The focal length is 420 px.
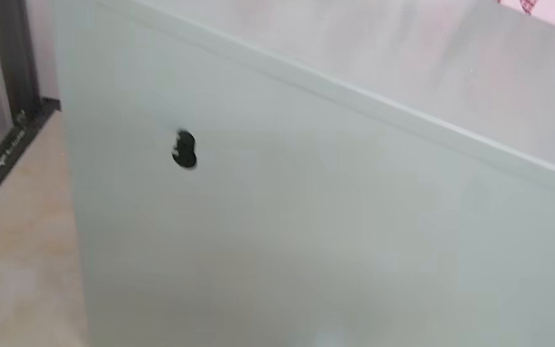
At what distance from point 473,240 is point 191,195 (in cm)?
15.3

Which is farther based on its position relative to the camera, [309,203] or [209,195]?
[209,195]

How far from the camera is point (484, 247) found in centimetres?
20.2

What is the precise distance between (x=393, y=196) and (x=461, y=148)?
0.040m

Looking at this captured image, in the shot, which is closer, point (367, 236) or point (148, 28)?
point (148, 28)

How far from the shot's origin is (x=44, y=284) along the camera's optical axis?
1.543 ft

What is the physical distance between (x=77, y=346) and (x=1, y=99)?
0.372m

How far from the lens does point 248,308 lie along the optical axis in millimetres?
293

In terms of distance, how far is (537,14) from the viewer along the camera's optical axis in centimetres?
57.3

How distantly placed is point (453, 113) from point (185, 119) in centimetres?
12.9

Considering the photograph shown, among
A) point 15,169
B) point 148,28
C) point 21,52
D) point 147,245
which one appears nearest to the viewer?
point 148,28

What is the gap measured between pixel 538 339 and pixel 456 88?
14.1 centimetres

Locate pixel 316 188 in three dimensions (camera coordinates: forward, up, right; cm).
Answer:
(21.4, -0.7, 2.2)

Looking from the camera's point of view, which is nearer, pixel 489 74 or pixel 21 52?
pixel 489 74

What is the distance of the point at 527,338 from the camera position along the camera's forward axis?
22.8 cm

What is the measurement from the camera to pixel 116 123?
9.19 inches

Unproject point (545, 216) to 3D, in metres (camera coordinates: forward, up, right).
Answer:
(0.181, -0.018, 0.123)

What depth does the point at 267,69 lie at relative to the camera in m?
0.185

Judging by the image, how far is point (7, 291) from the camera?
45.9 centimetres

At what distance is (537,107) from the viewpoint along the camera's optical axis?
20.3 centimetres

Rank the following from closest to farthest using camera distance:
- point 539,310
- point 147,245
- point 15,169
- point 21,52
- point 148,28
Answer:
point 148,28, point 539,310, point 147,245, point 15,169, point 21,52

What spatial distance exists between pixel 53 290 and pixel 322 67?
406 millimetres

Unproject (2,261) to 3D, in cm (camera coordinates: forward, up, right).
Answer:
(47.9, -8.3, -28.0)
